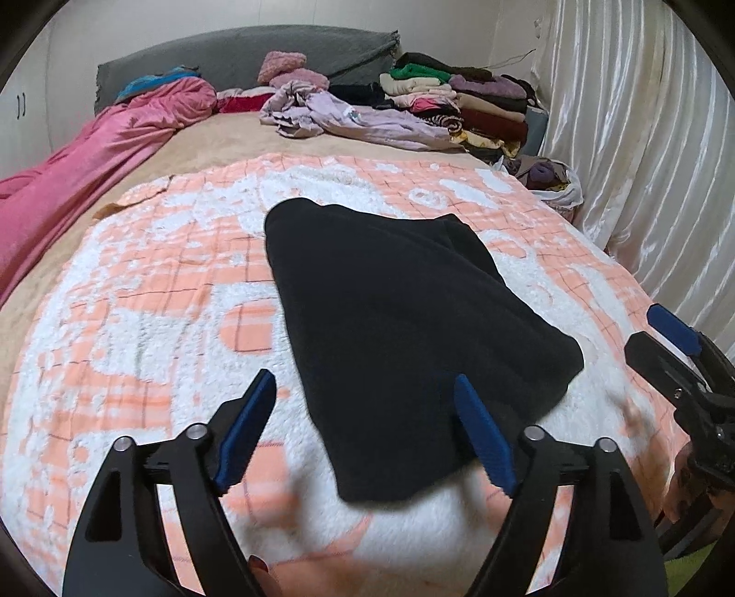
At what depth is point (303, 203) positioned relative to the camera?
25.1 cm

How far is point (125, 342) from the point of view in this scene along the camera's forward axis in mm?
177

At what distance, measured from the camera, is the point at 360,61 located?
140.4 cm

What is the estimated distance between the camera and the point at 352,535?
0.378 feet

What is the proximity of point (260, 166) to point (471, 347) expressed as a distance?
49.7 cm

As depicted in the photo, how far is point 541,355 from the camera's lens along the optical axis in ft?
0.529

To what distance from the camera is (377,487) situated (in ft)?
0.382

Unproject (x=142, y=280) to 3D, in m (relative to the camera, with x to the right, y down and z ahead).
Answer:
(-0.236, -0.020, 0.228)

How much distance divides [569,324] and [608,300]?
5.98 inches

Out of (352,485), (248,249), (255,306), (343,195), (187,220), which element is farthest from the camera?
(343,195)

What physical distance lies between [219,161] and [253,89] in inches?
46.56

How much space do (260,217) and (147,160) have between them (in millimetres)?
642

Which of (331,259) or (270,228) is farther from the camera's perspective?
(270,228)

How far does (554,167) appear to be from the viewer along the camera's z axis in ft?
4.013

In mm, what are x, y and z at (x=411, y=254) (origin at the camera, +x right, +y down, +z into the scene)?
(33, -33, 210)

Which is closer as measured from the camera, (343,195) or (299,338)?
(299,338)

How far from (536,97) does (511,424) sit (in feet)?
7.535

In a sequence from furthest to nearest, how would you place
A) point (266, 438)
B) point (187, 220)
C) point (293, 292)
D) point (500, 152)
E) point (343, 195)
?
point (500, 152), point (343, 195), point (187, 220), point (293, 292), point (266, 438)

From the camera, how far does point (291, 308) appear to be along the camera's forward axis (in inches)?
7.36

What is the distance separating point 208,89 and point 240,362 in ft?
5.240

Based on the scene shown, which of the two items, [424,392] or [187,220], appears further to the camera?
[187,220]

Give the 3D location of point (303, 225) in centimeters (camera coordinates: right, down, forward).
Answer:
(-5.2, -6.0, 22.3)

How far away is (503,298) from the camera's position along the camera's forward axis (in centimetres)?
19.6
